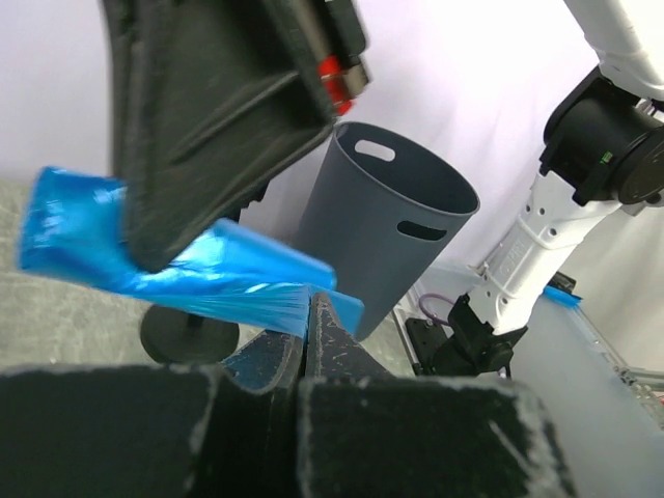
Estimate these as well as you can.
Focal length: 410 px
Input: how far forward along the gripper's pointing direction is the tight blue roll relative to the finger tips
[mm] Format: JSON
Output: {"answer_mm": 11}
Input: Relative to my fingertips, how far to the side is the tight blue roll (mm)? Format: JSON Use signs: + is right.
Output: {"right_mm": -31}
